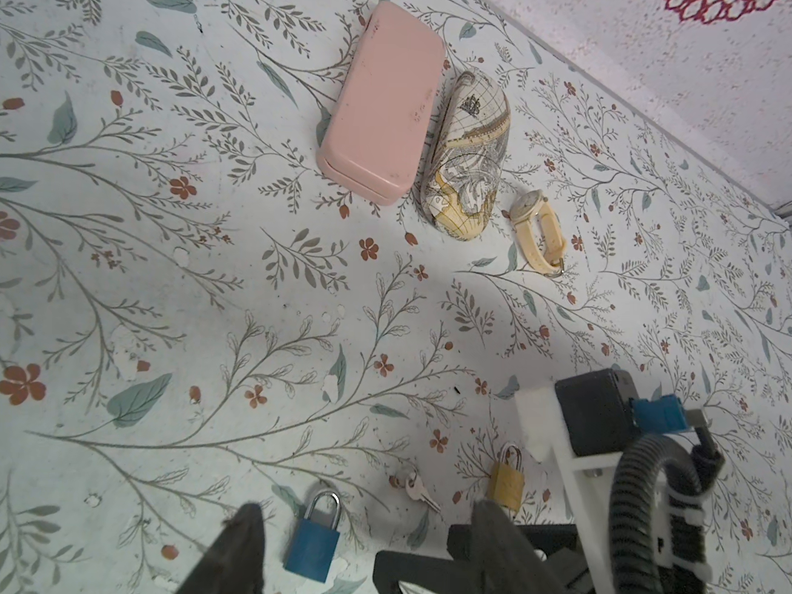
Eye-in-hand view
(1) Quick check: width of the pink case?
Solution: about 6.8 centimetres
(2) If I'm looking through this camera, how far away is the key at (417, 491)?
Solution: about 26.6 centimetres
